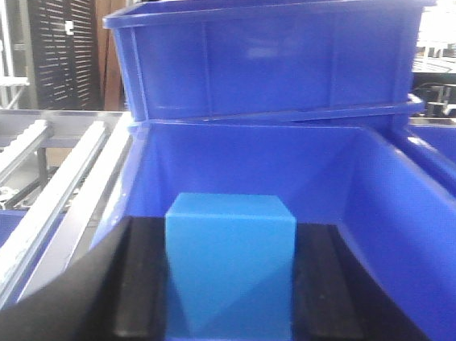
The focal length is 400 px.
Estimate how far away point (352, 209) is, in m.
0.63
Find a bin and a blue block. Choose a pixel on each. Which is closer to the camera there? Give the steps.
Bin: pixel (300, 51), depth ≈ 58.7 cm
Blue block: pixel (231, 241), depth ≈ 10.5 cm
Depths: 10.5 < 58.7
Answer: blue block
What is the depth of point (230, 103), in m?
0.62
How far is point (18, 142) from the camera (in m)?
0.92
